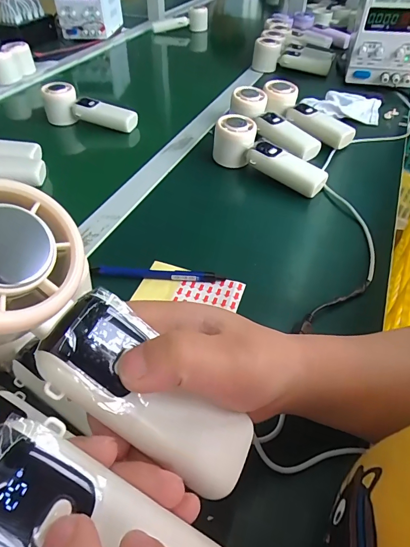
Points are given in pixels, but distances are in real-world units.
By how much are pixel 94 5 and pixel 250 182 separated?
0.76 m

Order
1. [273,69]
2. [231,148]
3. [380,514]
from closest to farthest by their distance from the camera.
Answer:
[380,514] → [231,148] → [273,69]

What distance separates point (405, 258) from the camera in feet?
1.98

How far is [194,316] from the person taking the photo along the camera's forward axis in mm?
175

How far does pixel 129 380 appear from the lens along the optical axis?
0.14 m

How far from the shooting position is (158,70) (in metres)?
1.17

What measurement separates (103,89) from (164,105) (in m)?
0.31

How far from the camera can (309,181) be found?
453 mm

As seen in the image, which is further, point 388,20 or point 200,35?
point 200,35

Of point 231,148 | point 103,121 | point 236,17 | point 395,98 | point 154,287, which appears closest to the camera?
point 154,287

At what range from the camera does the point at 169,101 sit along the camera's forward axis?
1300 mm

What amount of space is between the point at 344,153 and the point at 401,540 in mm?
502

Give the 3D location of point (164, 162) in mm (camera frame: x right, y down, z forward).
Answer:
(-58, -160, 508)

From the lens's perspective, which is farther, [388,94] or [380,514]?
[388,94]

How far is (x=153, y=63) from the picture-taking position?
1.14 metres

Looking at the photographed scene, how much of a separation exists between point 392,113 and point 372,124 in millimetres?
57

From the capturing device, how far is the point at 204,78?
3.940 ft

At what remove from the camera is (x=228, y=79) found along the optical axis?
3.962ft

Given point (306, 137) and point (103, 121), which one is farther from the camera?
point (103, 121)

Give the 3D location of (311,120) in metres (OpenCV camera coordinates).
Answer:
(0.161, -0.233, 0.544)

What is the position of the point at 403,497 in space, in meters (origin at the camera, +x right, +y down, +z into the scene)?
(0.088, 0.099, 0.165)

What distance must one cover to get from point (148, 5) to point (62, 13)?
345 millimetres

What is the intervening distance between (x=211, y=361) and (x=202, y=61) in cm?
120.9
